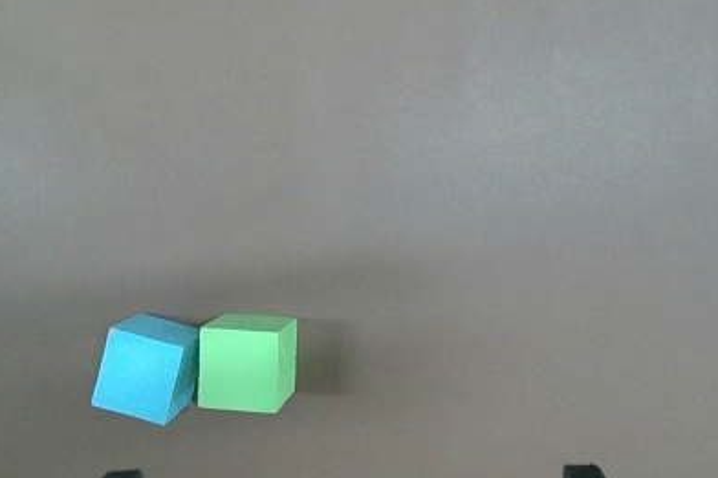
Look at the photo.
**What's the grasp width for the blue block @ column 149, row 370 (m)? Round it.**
0.07 m.

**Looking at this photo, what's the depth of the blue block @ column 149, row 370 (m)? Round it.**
0.52 m.

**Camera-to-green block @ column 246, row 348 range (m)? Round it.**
0.52 m.

